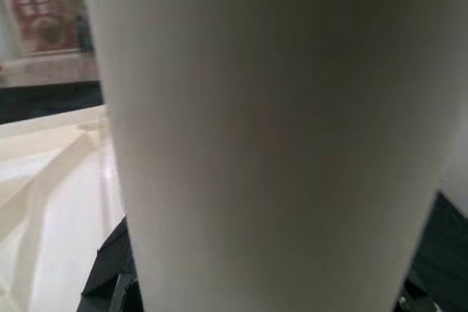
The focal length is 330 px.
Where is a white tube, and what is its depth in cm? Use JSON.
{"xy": [270, 143], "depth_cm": 4.4}
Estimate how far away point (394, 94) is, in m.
0.041
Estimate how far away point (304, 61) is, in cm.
4.0
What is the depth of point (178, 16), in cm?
4.0
